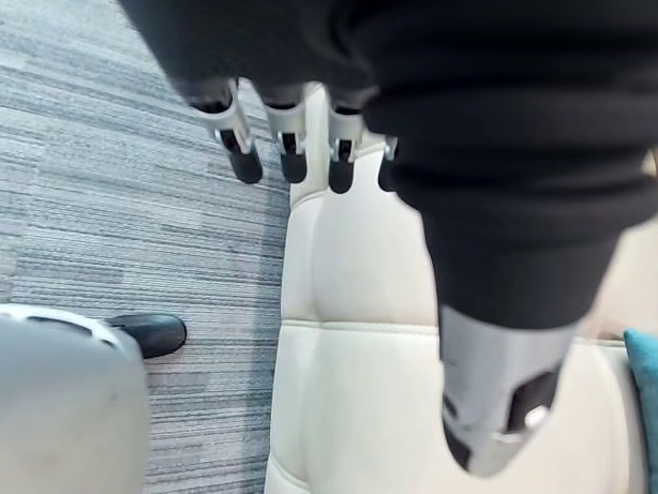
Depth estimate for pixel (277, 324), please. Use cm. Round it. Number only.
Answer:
60
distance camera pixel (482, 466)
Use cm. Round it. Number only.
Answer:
8
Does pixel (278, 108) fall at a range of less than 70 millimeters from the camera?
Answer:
no
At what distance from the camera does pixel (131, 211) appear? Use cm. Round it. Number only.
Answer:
52
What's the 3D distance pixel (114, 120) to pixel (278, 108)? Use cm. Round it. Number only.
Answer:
53
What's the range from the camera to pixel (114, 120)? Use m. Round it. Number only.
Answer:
0.54
